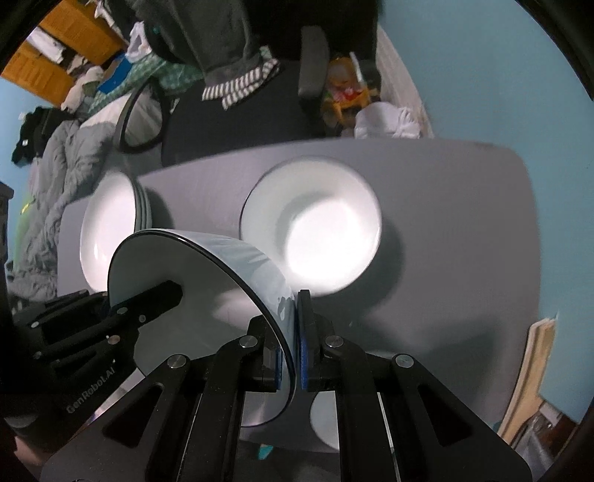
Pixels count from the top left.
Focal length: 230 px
Prompt: Which is nearest the camera out of the spot at (x=366, y=98) and the spot at (x=477, y=263)?
Response: spot at (x=477, y=263)

Prompt: How far from the camera would you say the spot at (x=395, y=278) is, in centimeters? Just the number.
Response: 20.3

Prompt: I'd like the distance from the camera to the spot at (x=475, y=171). I need it in centimeters. Just the number.
Response: 18.9

Prompt: Estimate the distance between the camera and the spot at (x=320, y=54). I need it in centimeters. Just the number.
Response: 31.6

Prompt: Which one is more distant from the lens: the spot at (x=479, y=268) or the spot at (x=146, y=148)?
Response: spot at (x=146, y=148)

Prompt: The spot at (x=320, y=54) is how far from the spot at (x=479, y=268), in centimeters? Just the number.
Response: 42.5

Prompt: What's the spatial distance between the spot at (x=146, y=148) and the spot at (x=395, y=278), in centimeters? Just the number.
Response: 70.7

